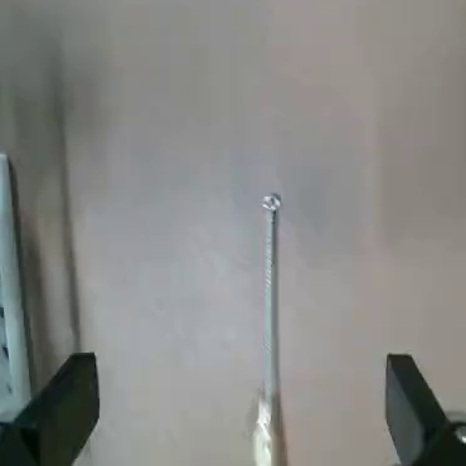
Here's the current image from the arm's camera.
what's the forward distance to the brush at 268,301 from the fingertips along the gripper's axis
77 mm
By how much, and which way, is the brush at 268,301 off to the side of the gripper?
right: 7 mm
